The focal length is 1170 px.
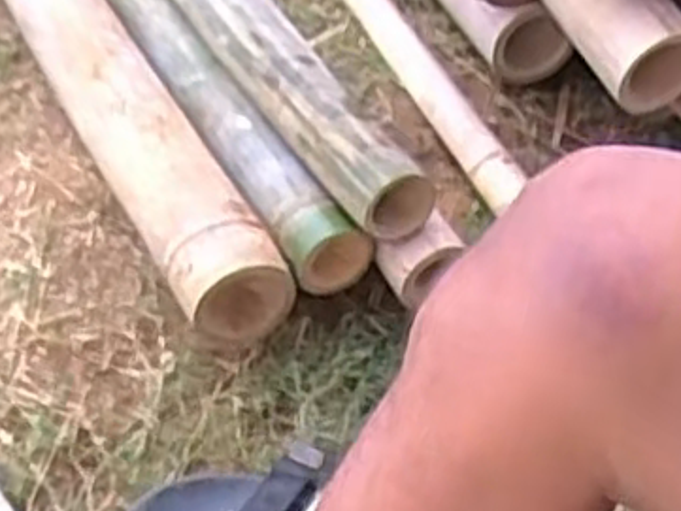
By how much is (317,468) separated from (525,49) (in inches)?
16.67

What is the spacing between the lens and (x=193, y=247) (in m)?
0.810

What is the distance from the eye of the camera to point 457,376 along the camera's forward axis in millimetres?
393

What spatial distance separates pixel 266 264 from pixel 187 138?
0.488ft

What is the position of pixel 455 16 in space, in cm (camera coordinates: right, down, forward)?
(11.0, -22.6, 109.4)

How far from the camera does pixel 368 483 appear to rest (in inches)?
16.43

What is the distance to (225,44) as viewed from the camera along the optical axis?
0.952 metres

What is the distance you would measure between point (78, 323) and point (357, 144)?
25.0cm

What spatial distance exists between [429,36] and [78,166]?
1.155 ft

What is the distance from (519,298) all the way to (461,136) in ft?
2.025

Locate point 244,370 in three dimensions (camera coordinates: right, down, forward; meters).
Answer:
(-0.067, 0.083, 0.862)

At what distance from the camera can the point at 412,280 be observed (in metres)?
0.824

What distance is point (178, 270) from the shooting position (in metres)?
0.812

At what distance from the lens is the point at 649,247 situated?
0.368 meters

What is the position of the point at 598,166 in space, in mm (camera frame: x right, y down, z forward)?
(88, -30, 388)

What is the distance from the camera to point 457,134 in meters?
0.991

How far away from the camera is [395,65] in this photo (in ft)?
3.538

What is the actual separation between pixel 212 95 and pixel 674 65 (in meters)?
0.372
